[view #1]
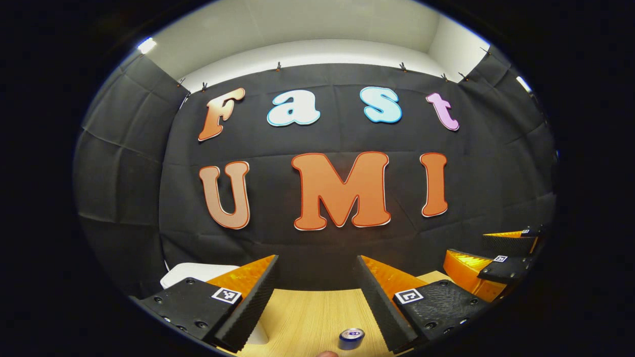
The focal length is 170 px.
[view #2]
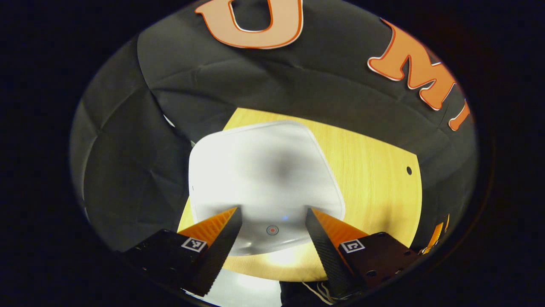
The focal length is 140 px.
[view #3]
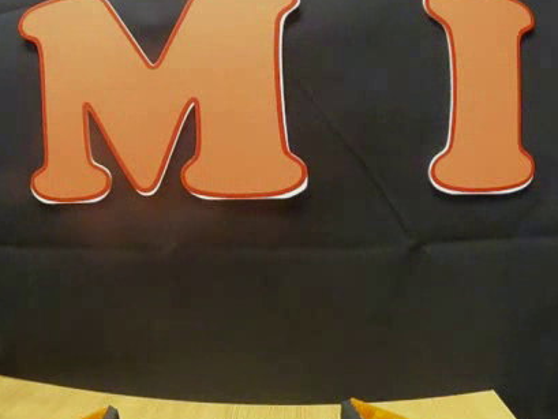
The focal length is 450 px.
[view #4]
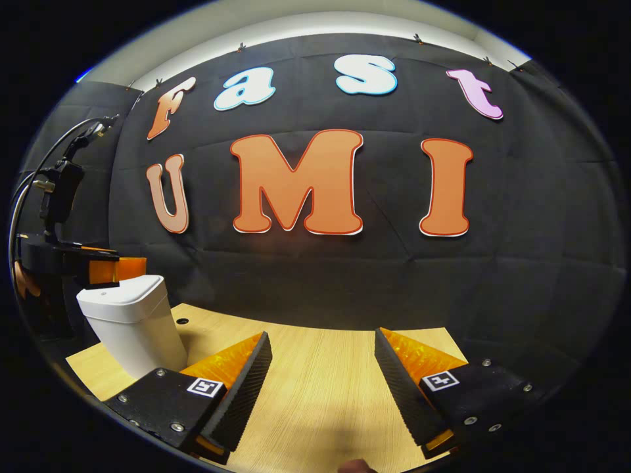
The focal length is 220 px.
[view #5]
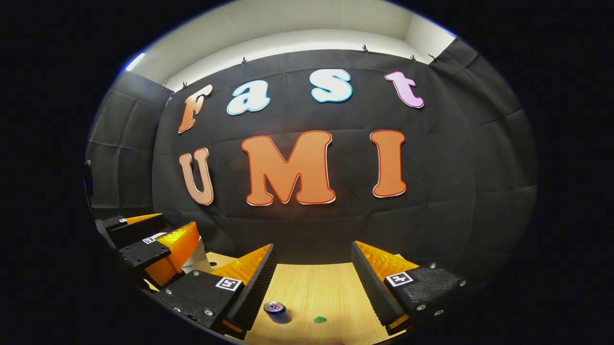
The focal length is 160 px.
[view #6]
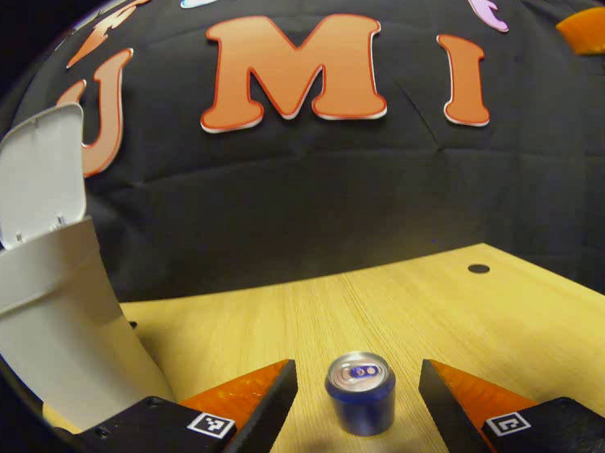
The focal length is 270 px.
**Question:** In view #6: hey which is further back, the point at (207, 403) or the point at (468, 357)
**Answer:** The point at (468, 357)

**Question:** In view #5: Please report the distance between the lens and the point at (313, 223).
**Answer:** About 595 mm

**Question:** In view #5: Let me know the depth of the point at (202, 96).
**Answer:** About 638 mm

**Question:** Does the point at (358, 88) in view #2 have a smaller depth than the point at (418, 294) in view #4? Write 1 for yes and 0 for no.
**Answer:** 1

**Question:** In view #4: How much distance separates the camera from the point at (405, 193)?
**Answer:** About 488 mm

